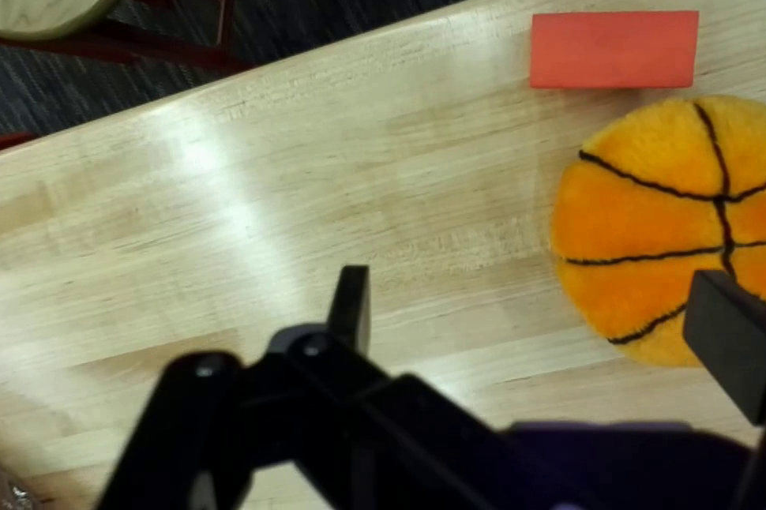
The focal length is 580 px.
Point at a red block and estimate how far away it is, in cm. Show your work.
Position in the image: (614, 50)
Edges: (531, 49), (696, 49)
Size in the image = 696 - 531 = 165 px
True size: about 8.0 cm
Depth = focal length * true size / size in the image = 580 * 8.0 / 165 = 28.1 cm
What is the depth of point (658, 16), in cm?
28.5
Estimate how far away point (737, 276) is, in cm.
24.1
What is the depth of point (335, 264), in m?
0.381
